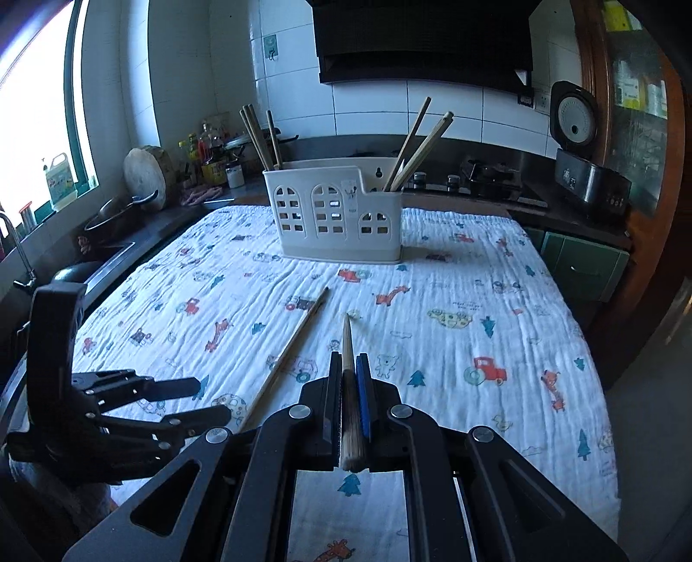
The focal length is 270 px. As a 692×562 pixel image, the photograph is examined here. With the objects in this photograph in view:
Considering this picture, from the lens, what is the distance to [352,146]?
1061 millimetres

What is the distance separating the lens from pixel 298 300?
1.071 ft

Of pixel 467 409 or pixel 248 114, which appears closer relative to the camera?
pixel 467 409

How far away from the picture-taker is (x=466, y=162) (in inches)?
32.50

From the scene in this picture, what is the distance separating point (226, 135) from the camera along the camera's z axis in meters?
1.110

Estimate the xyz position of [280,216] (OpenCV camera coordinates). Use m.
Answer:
(-0.096, -0.116, 0.378)

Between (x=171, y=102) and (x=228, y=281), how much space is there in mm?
1103

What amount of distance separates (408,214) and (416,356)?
35.8 centimetres

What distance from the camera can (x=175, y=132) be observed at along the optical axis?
85.5 cm

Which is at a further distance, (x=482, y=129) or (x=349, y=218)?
(x=482, y=129)

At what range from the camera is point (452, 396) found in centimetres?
20.8

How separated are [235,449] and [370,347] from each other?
0.207 m

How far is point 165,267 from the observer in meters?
0.437

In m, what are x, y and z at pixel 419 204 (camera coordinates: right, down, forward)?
(0.169, -0.204, 0.565)

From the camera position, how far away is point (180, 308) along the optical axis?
1.094 ft

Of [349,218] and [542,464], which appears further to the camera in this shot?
[349,218]

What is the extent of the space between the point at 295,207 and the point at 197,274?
0.682ft
